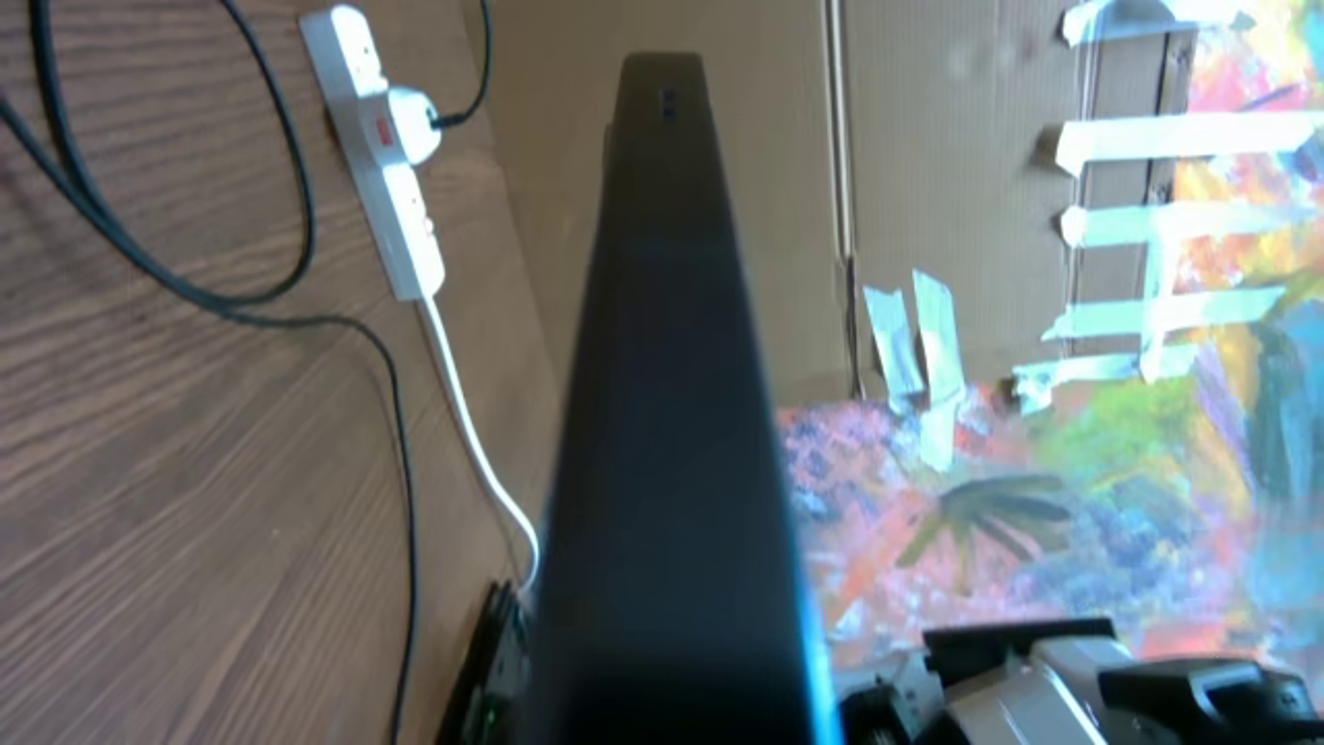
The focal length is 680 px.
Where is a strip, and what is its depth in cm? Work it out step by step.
Position in the image: (1229, 307)
Edge pixels: (1054, 324), (1273, 303)
Span in pixels = √((1273 - 1054)² + (324 - 303)²) = 220 px
Physical span ≈ 30.9 cm
Depth = focal length × physical span / span in pixels = 680 × 30.9 / 220 = 95.5 cm
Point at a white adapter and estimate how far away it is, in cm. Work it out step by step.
Position in the image: (383, 114)
Edge pixels: (347, 163), (439, 131)
Span in pixels = √((439 - 347)² + (163 - 131)²) = 97 px
Physical span ≈ 6.8 cm
Depth = focal length × physical span / span in pixels = 680 × 6.8 / 97 = 47.7 cm
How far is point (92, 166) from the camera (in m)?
0.274
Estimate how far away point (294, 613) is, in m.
0.355
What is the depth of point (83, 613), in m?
0.243
